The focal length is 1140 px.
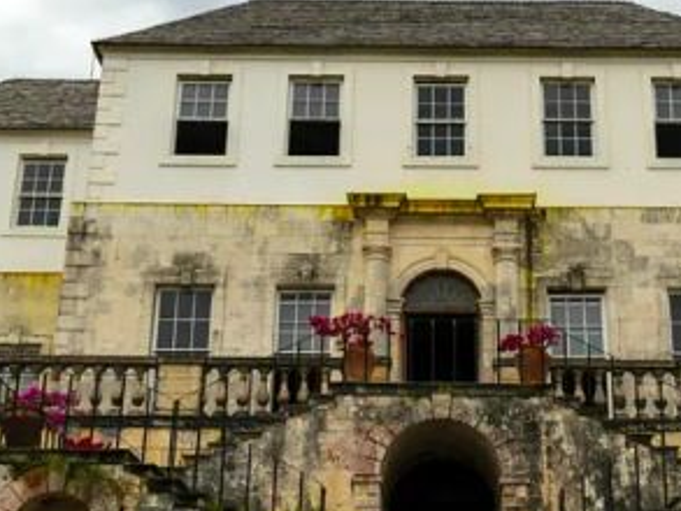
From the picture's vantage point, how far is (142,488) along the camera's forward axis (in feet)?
46.6

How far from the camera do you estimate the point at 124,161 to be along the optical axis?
22.8 meters

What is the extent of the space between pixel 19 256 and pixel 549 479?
548 inches

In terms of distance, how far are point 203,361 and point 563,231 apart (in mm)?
8069

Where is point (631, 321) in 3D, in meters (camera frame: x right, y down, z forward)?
(5.43, 1.24, 21.02)

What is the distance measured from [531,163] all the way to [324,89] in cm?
449

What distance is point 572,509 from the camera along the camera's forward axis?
15.2 m

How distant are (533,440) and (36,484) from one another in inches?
255

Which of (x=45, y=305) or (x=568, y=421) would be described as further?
(x=45, y=305)

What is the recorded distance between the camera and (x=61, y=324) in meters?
21.6

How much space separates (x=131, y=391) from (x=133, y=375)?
273 millimetres

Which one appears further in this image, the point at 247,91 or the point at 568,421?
the point at 247,91

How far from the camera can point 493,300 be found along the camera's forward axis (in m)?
21.0

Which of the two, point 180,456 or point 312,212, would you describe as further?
point 312,212

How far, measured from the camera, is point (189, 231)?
873 inches

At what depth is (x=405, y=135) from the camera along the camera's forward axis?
22.7 meters

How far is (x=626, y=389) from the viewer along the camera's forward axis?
1701 cm

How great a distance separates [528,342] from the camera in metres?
16.8

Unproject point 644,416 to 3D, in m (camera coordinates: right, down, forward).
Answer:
(4.52, 2.40, 16.72)

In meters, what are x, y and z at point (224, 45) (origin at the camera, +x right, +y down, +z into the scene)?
(-2.34, -4.28, 23.35)

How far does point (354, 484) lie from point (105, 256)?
8506mm
